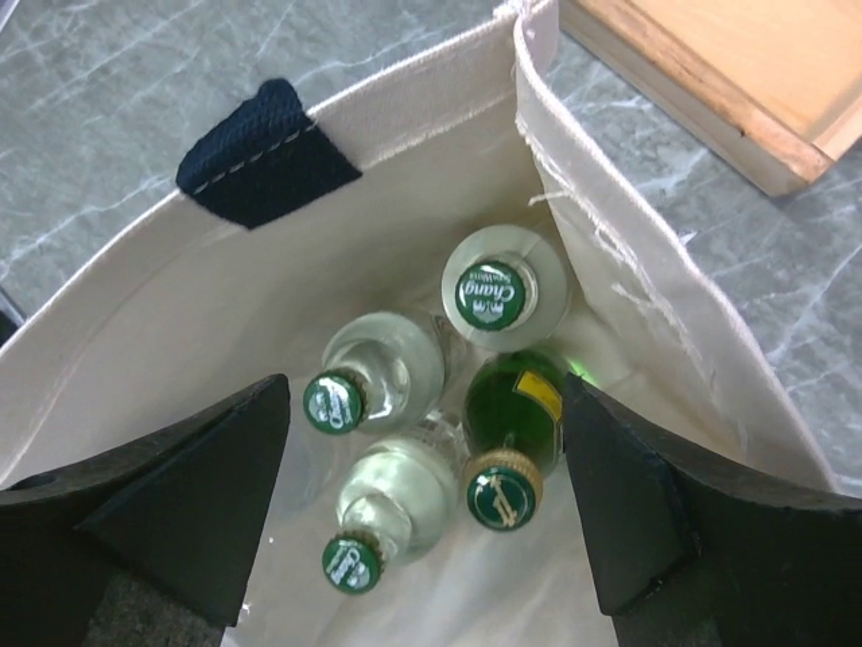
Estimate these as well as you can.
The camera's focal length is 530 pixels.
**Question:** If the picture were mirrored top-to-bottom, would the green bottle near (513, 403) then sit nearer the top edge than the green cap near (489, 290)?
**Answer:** Yes

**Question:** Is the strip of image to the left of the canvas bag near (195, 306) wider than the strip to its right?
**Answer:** No

